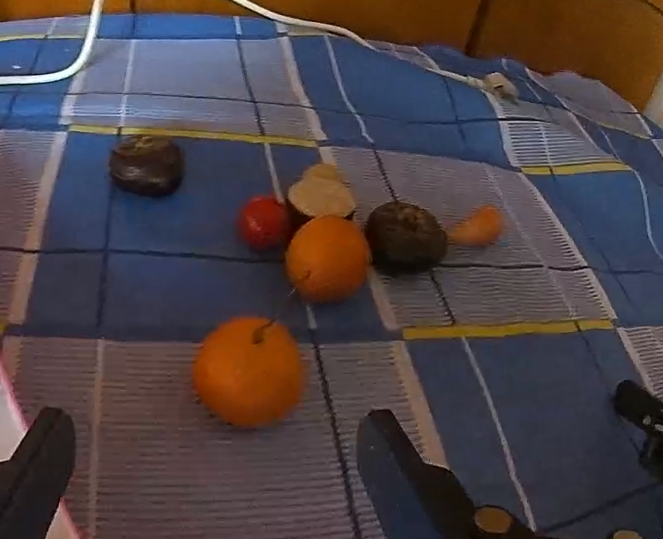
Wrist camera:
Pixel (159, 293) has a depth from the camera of 8.7 in.
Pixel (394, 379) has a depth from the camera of 8.9 in.
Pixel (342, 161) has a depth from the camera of 13.3 in.
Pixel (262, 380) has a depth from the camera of 6.8 in.
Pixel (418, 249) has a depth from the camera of 10.5 in.
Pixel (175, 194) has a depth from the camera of 10.6 in.
